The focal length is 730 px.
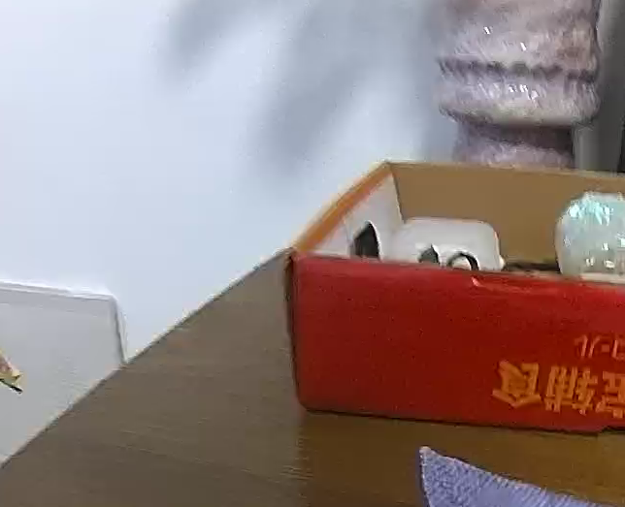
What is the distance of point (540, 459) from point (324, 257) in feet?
0.384

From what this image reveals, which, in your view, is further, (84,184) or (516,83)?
(84,184)

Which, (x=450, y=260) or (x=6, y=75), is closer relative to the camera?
(x=450, y=260)

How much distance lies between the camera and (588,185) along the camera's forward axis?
0.461 m

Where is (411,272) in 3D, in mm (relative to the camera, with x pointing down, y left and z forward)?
(7, -38, 277)

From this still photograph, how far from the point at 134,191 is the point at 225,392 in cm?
55.7

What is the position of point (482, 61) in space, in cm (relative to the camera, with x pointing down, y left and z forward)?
(-14.5, -11.9, 51.7)

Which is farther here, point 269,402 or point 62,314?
point 62,314

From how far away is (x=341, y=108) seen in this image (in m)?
0.714

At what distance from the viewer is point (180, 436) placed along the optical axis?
0.989ft

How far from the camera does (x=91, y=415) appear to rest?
32.3 centimetres

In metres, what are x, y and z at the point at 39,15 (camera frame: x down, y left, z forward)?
(-0.308, 0.353, 0.840)

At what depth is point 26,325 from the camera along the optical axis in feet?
3.228

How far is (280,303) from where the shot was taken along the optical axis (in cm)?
44.0

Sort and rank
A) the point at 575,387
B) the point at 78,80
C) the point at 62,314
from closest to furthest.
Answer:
the point at 575,387
the point at 78,80
the point at 62,314

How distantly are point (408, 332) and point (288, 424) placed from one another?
0.222 ft

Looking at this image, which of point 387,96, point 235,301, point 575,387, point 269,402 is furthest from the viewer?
point 387,96

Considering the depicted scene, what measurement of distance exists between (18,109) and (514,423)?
814 mm

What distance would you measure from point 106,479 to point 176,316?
60.6cm

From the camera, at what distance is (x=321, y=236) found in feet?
1.099

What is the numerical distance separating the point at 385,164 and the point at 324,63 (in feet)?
0.872

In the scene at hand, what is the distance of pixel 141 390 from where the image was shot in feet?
1.128

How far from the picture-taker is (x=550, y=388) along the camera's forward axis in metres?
0.276
